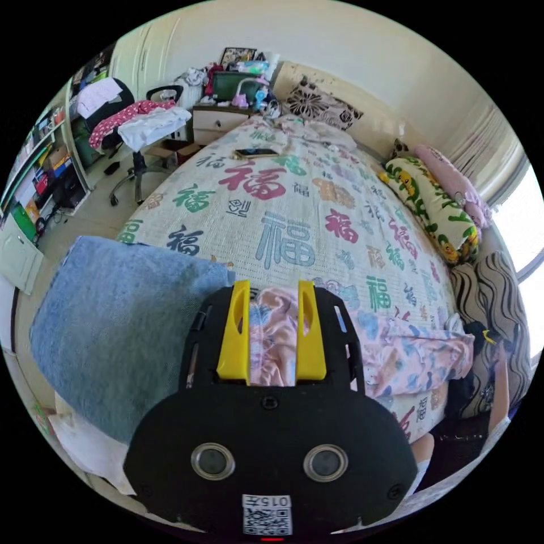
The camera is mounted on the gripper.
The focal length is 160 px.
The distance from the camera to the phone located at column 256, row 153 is 17 inches.
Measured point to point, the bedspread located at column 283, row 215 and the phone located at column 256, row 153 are 12 inches apart.
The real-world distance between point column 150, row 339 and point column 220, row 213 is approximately 10 inches.
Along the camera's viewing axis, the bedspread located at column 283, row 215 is 13 inches out.
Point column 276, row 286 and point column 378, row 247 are 13 inches apart.
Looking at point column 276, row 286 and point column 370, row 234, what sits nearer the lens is point column 276, row 286.
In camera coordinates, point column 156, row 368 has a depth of 3 inches.
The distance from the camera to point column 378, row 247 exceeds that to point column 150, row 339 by 11 inches.
